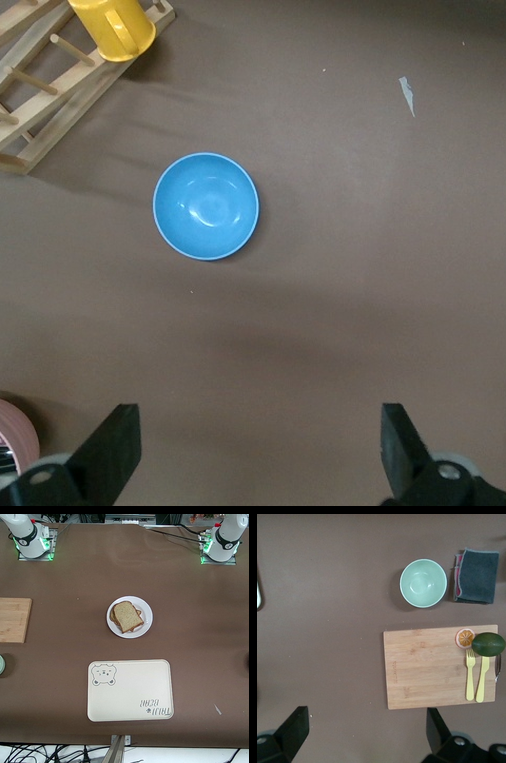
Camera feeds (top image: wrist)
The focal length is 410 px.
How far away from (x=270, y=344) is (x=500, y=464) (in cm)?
37.9

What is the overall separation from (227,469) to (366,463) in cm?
20.7

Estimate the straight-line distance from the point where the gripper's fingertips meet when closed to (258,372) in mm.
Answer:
438

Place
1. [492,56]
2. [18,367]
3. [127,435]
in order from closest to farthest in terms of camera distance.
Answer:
[127,435] < [492,56] < [18,367]

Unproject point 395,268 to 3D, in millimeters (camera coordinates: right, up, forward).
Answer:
(196, -21, 550)

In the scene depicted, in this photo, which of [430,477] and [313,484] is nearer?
[430,477]

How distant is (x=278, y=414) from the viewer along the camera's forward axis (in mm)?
590

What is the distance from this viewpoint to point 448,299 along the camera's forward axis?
1.786ft

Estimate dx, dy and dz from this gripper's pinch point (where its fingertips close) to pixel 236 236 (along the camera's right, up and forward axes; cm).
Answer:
(-2.5, 8.6, 38.4)

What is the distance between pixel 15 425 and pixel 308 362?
408mm

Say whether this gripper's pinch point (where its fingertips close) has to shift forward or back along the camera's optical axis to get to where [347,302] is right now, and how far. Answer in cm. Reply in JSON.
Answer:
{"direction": "forward", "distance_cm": 39.9}

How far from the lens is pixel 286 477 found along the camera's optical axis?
598 mm

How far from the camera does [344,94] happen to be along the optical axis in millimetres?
536

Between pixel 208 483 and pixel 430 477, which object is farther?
pixel 208 483

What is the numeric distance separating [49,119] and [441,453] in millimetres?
725

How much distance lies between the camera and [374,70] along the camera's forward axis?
0.528 meters

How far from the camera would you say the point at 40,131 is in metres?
0.575

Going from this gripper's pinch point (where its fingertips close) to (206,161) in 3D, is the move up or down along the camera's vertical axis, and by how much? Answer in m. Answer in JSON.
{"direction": "up", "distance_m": 0.180}

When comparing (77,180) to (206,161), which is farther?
(77,180)

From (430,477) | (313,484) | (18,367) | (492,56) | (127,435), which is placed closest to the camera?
(430,477)

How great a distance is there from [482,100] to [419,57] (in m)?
0.101

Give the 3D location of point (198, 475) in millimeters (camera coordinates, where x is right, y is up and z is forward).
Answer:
(-81, -333, 614)

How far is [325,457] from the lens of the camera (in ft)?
1.928

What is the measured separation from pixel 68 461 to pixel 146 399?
530 mm

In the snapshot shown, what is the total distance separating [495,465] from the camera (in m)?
0.558

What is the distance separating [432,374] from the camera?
0.557 meters

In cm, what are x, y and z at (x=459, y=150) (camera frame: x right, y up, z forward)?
(27.7, 13.8, 52.4)
